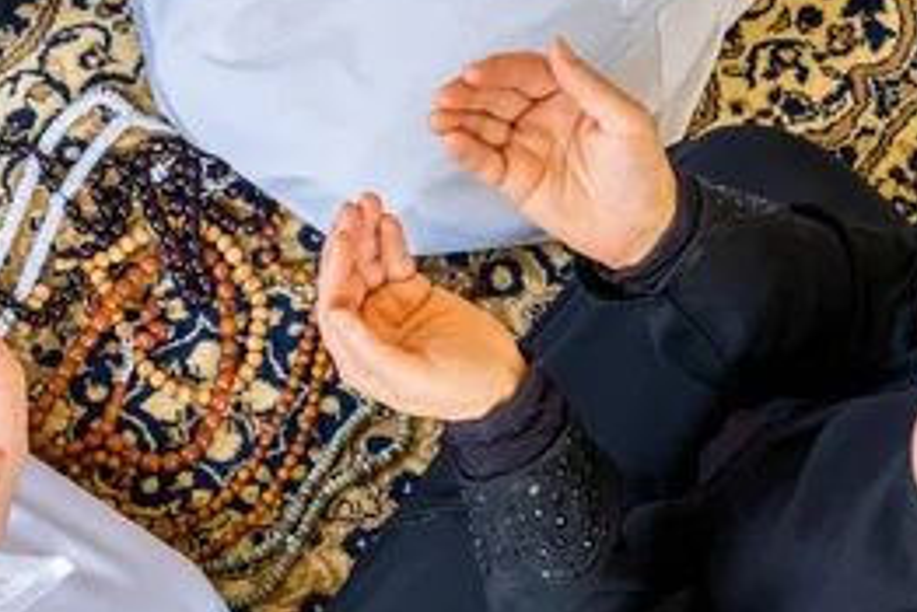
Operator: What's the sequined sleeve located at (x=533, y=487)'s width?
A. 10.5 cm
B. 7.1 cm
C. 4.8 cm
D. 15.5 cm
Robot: A.
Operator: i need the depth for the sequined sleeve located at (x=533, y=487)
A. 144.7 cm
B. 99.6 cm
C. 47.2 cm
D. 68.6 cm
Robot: A.
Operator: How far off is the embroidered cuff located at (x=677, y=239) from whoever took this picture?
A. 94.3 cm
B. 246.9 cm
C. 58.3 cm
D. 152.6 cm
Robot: D.
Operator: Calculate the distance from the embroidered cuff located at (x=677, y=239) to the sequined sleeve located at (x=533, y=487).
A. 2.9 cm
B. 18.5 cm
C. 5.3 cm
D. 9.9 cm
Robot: B.
